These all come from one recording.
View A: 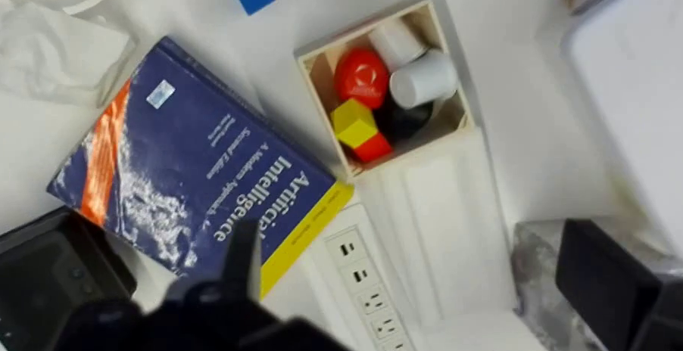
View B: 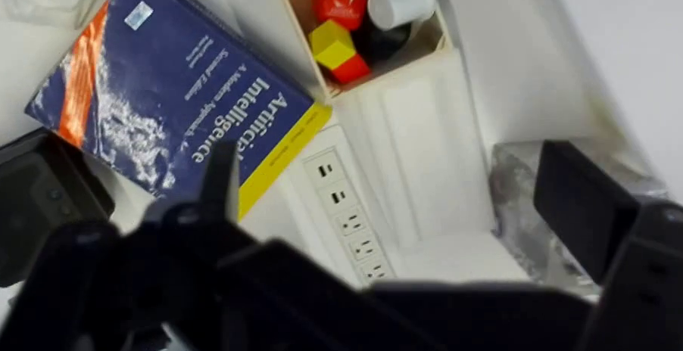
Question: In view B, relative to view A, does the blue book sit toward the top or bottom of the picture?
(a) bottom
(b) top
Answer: (b)

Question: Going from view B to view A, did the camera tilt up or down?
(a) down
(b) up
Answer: (b)

